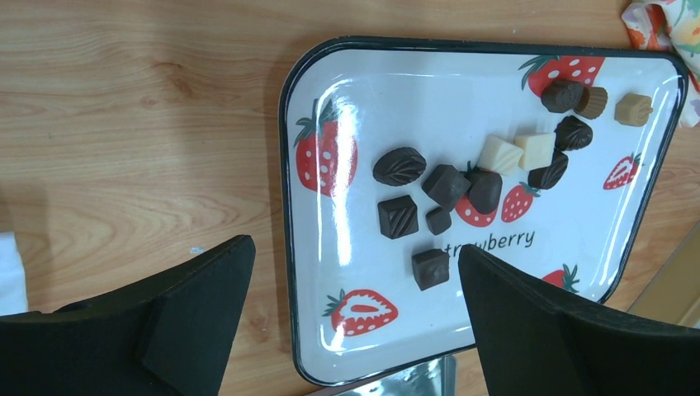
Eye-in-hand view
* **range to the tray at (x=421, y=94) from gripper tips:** 0.134 metres
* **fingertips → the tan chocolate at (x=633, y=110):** 0.290 metres
